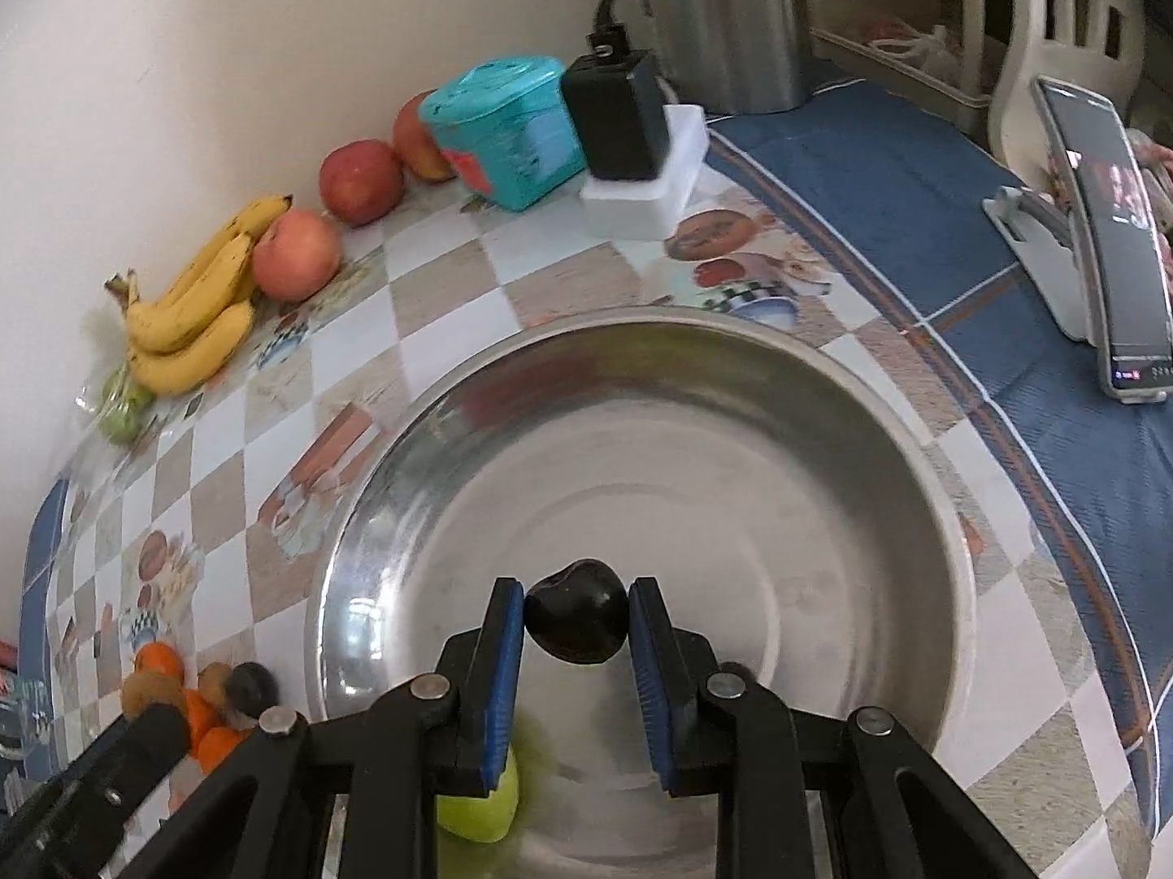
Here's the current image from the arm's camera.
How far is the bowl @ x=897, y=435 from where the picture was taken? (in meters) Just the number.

0.135

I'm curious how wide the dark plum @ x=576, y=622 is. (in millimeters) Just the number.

27

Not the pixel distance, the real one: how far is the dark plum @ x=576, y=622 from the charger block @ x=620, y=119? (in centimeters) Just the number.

21.7

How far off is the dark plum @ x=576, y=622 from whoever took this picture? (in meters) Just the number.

0.116

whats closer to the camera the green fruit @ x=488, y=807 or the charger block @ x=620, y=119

green fruit

